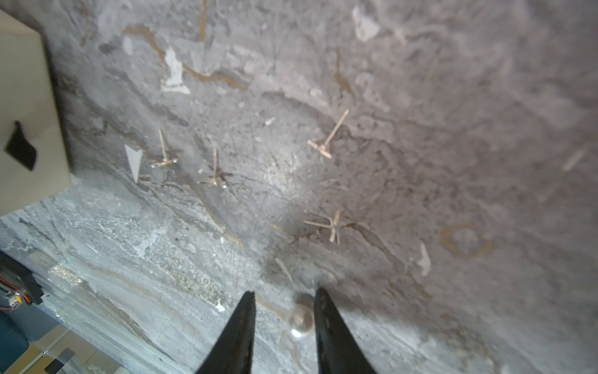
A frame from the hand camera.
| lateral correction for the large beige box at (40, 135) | Left. |
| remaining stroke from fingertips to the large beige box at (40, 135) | 0.031 m. |
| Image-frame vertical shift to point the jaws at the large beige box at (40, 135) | Up. |
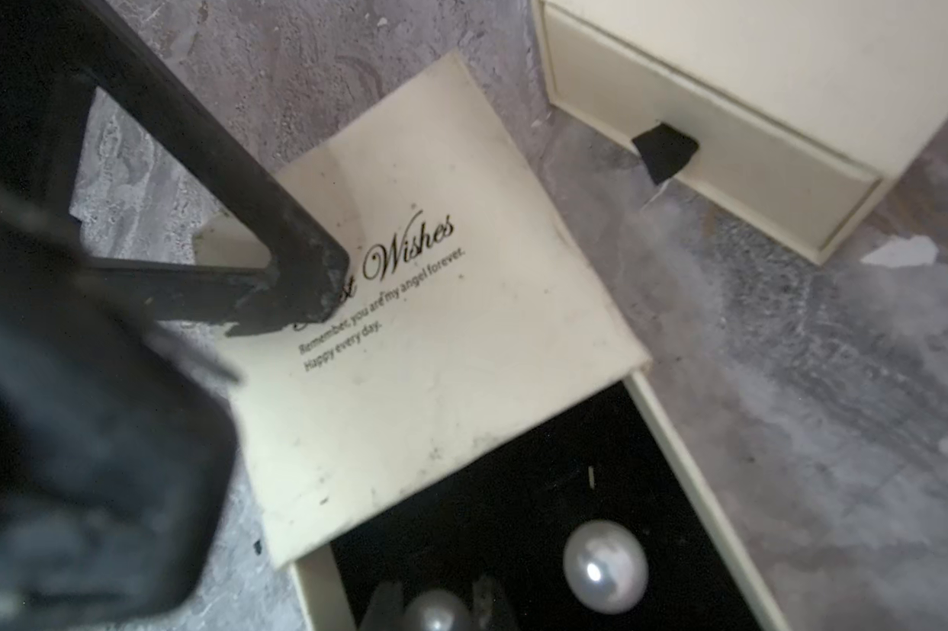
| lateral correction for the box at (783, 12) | Right. |
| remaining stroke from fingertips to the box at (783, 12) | 0.046 m. |
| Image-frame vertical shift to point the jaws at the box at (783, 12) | Up. |
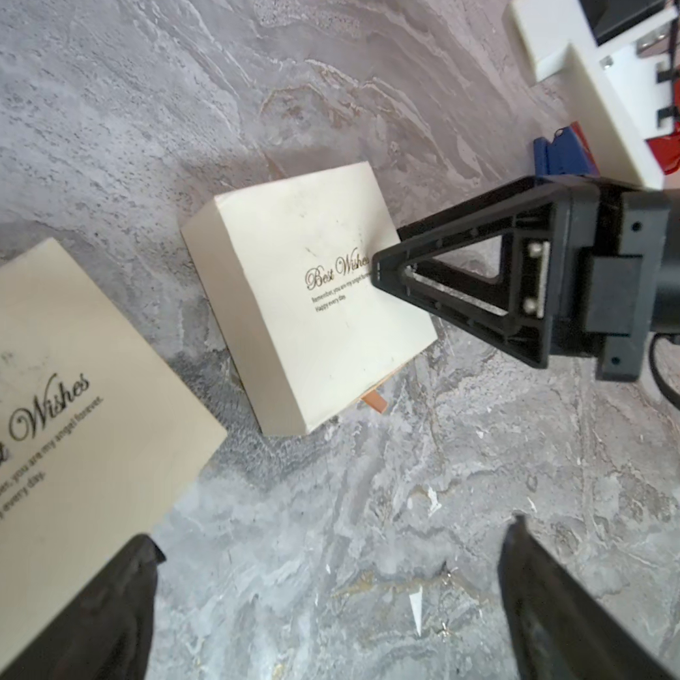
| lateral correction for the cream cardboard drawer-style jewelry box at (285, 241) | Left. |
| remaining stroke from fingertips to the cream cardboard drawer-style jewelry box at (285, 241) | 0.104 m. |
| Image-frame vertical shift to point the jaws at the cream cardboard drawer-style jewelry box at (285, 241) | Up. |
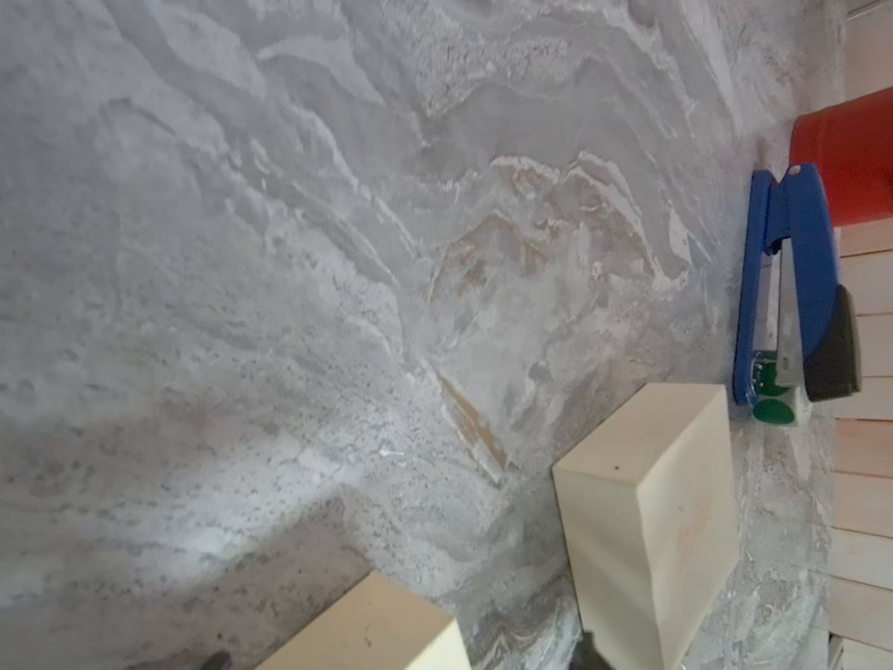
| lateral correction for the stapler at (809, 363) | Right. |
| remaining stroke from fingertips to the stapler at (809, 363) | 0.213 m. |
